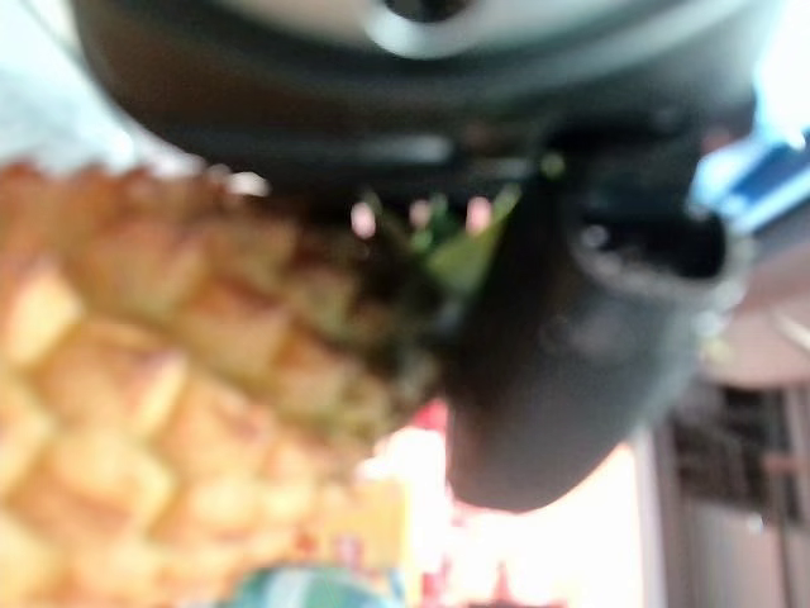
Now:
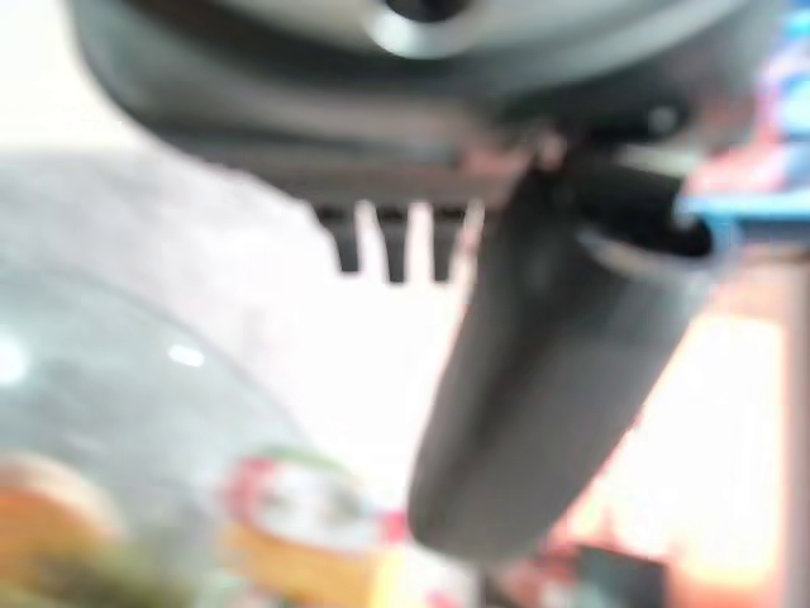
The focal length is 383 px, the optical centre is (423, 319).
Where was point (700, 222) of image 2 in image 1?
on the gripper
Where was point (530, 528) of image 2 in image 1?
on the gripper
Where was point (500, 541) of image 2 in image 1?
on the gripper
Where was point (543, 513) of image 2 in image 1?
on the gripper
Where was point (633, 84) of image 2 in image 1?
on the gripper
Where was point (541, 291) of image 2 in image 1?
on the gripper
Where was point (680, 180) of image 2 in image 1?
on the gripper
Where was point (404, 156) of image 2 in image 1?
moved
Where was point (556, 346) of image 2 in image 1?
on the gripper
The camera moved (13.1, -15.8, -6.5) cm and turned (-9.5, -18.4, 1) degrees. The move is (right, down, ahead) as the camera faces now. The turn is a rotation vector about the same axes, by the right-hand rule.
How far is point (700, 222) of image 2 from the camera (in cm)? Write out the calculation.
In image 1: it moves with the camera, so can't triangulate
Depth by eye ≈ 5.4 cm
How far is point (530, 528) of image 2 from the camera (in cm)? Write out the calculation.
In image 1: it moves with the camera, so can't triangulate
Depth by eye ≈ 7.7 cm
